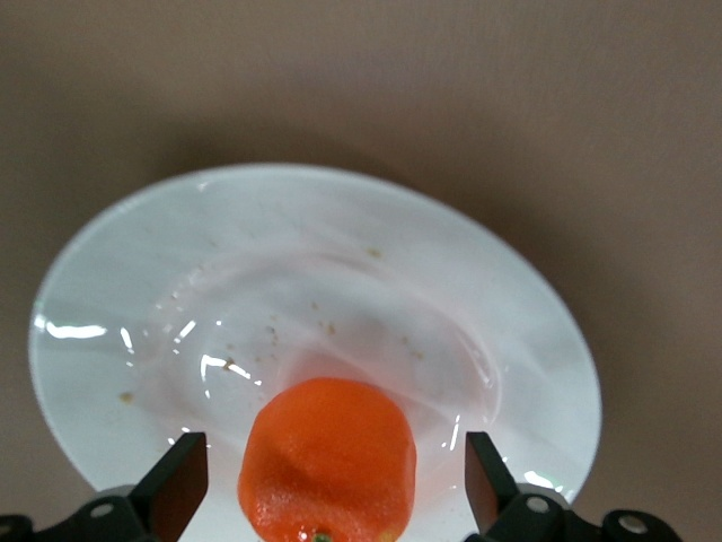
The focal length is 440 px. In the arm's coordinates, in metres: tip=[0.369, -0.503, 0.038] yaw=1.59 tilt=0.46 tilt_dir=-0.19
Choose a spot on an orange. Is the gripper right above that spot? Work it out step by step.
Orange: pixel (329, 460)
Going straight down, the gripper lands at: (337, 441)
Offset right in the picture: about -0.001 m
Offset up in the picture: about 0.001 m
Picture right, in the arm's axes = (cos(yaw), sin(yaw)) = (cos(1.59), sin(1.59)) = (-0.019, 1.000)
Picture up, in the arm's axes = (-sin(yaw), cos(yaw)) = (-1.000, -0.019)
Move = offset right * picture right + offset up * picture up = -0.001 * (-0.019, 1.000) + 0.001 * (-1.000, -0.019) = (-0.001, -0.001) m
Target = tip + move = (0.369, -0.503) + (-0.001, -0.001) = (0.368, -0.504) m
Length of the move = sqrt((-0.001)^2 + (-0.001)^2) = 0.001 m
Lined up (within 0.02 m)? 0.001 < 0.02, so yes
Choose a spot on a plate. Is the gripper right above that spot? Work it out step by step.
Plate: pixel (223, 287)
Going straight down, the gripper lands at: (337, 441)
Offset right in the picture: about -0.049 m
Offset up in the picture: about 0.045 m
Picture right, in the arm's axes = (cos(yaw), sin(yaw)) = (cos(1.59), sin(1.59)) = (-0.019, 1.000)
Picture up, in the arm's axes = (-sin(yaw), cos(yaw)) = (-1.000, -0.019)
Move = offset right * picture right + offset up * picture up = -0.049 * (-0.019, 1.000) + 0.045 * (-1.000, -0.019) = (-0.044, -0.050) m
Target = tip + move = (0.369, -0.503) + (-0.044, -0.050) = (0.325, -0.553) m
Length of the move = sqrt((-0.044)^2 + (-0.050)^2) = 0.067 m
Lined up (within 0.02 m)? 0.067 >= 0.02, so no
